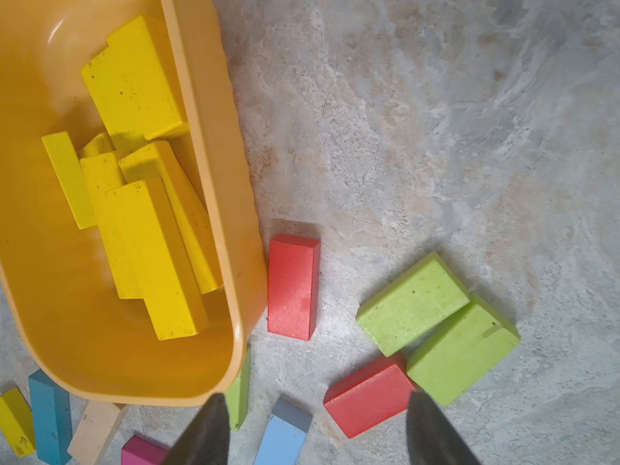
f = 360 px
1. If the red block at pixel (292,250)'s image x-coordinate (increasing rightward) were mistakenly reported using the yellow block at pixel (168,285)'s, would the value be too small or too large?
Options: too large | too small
too small
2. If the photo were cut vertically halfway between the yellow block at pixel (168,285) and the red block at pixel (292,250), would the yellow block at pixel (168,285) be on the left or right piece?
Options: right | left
left
